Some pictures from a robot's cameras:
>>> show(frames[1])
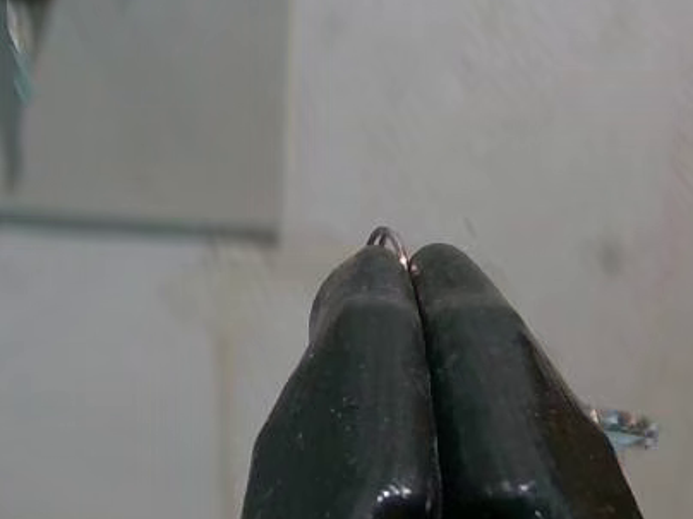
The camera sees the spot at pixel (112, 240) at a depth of 373mm.
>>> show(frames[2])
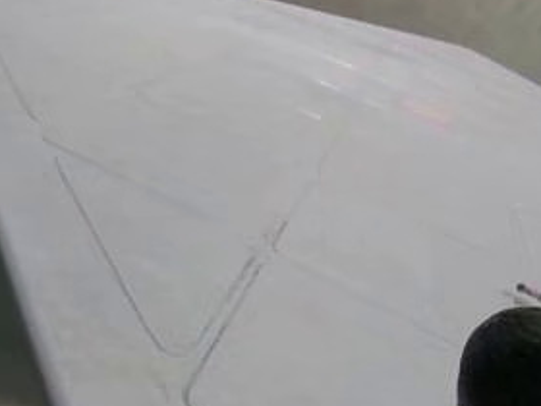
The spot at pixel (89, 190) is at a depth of 309mm.
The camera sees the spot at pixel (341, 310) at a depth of 288mm.
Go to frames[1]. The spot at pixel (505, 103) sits 350mm from the camera.
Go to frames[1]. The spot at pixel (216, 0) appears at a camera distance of 329mm.
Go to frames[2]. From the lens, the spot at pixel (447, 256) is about 374mm away.
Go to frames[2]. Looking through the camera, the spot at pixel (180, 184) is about 348mm away.
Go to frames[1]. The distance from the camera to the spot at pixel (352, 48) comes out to 340mm.
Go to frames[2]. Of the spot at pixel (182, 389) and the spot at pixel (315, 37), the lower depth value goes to the spot at pixel (182, 389).
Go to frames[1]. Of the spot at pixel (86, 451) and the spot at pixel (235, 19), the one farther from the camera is the spot at pixel (86, 451).
